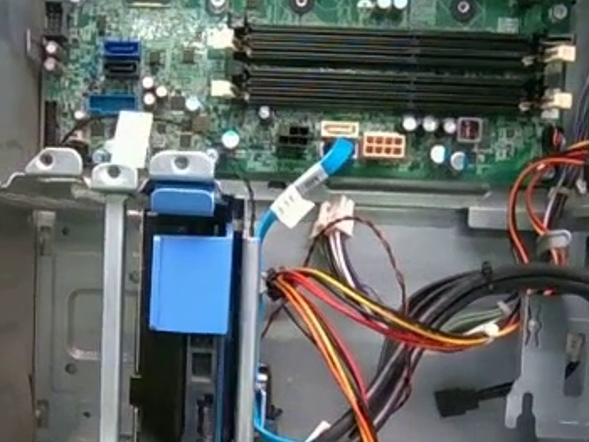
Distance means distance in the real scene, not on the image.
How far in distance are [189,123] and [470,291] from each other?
147 millimetres

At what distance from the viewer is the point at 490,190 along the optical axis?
0.341 meters

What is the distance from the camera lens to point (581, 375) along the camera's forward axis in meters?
0.288

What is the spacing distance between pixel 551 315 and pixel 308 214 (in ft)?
0.384

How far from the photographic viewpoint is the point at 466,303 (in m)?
0.292

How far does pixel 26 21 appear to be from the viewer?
0.291 meters

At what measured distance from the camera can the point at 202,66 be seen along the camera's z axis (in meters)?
0.318

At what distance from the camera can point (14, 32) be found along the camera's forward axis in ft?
0.909

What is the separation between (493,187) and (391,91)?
0.229 ft

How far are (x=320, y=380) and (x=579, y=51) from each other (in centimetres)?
20.1

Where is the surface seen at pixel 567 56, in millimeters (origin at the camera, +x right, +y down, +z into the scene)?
(118, -71, 315)

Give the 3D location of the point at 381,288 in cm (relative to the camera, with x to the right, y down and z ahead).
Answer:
(4.2, 3.4, 33.5)

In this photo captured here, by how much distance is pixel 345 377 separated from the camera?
263 mm

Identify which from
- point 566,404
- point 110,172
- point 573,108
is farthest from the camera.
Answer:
point 573,108

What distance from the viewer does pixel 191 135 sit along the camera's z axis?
0.316 m

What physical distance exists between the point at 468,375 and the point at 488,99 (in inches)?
5.27

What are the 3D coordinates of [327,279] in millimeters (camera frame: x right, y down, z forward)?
(13, 24, 269)

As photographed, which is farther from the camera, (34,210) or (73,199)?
(34,210)

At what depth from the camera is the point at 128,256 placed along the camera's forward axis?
18.2 cm

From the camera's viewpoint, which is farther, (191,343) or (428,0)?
(428,0)

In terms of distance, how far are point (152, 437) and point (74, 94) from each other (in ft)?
0.626

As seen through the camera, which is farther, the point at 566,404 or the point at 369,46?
the point at 369,46

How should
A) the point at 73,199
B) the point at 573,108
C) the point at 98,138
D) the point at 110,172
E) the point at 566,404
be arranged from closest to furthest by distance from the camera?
the point at 110,172 → the point at 73,199 → the point at 566,404 → the point at 98,138 → the point at 573,108
